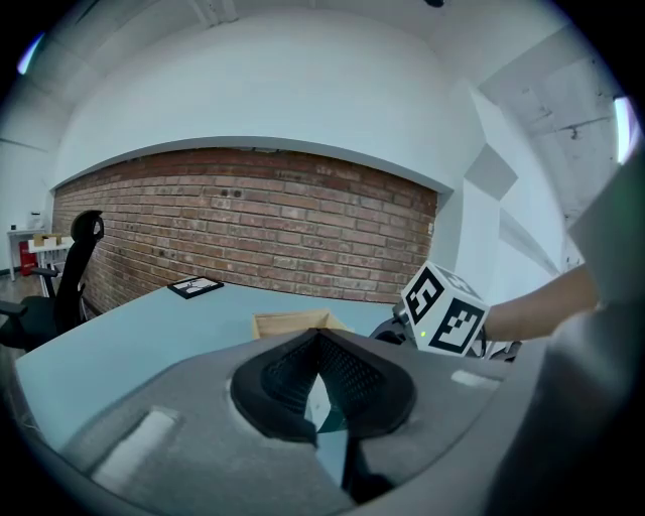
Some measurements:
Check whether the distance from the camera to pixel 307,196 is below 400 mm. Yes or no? No.
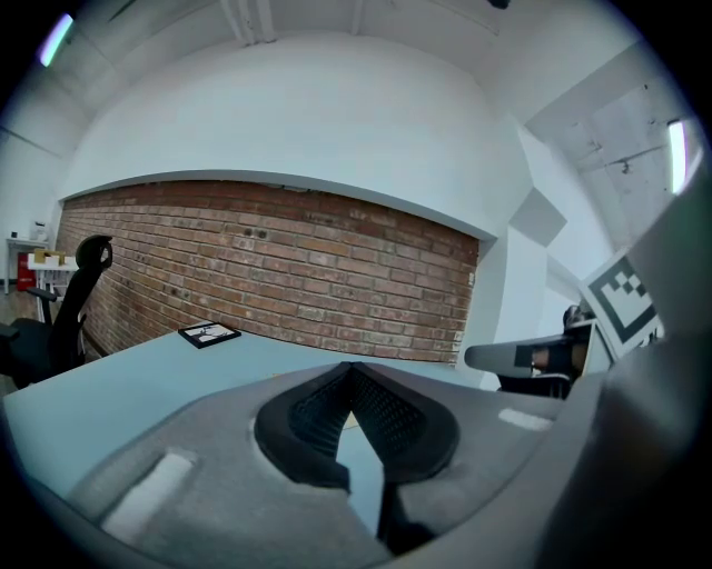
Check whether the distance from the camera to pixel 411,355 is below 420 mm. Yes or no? No.
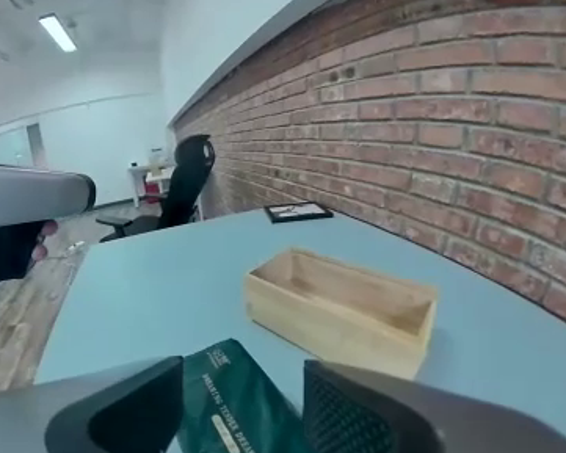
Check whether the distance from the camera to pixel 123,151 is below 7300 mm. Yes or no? Yes.
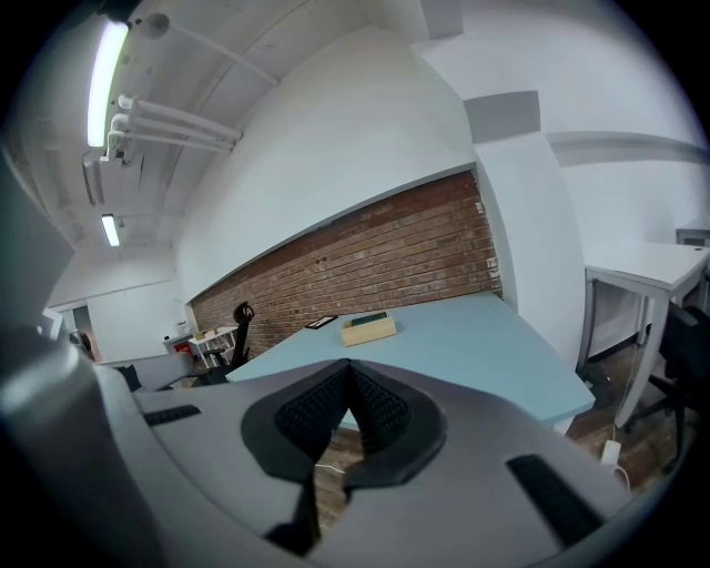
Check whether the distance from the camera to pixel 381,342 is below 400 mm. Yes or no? No.
